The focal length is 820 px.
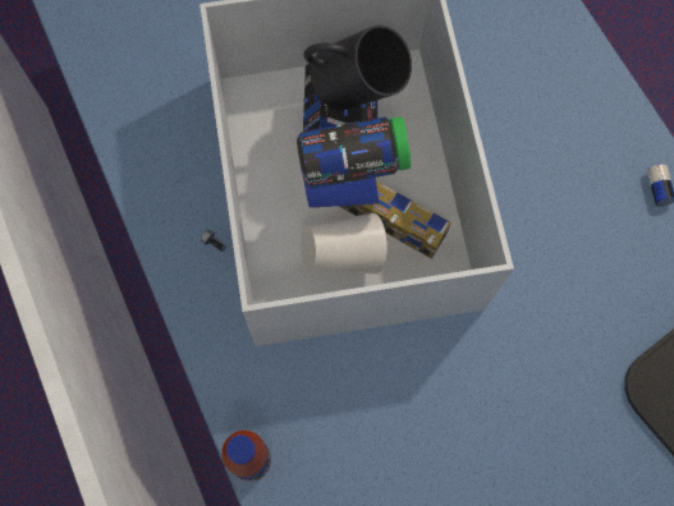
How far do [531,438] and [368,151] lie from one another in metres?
0.406

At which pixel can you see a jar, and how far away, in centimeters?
[353, 151], 93.4 centimeters

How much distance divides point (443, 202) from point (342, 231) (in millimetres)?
178

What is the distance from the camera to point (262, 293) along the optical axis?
42.06 inches

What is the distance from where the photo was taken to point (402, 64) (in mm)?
1014

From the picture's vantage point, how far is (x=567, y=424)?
1022 mm

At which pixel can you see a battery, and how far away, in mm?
[661,185], 1103 mm

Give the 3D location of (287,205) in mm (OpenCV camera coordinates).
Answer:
(-67, -65, 1110)

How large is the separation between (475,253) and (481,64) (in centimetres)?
30.7

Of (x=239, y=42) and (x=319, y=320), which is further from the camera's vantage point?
(x=239, y=42)

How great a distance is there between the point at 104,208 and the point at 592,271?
112.1cm

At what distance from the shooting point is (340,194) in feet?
3.329

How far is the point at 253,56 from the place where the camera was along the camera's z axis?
1135 millimetres

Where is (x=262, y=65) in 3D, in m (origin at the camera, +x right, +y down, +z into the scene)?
(-0.105, -0.264, 1.160)

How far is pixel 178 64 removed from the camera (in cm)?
118.3

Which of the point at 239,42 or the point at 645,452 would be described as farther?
the point at 239,42

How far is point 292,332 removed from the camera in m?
1.013

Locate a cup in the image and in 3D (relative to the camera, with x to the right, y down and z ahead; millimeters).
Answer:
(345, 245), at (11, -9, 1005)

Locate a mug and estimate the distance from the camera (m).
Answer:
(375, 64), 1.056 m

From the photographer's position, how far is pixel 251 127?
1.148 m
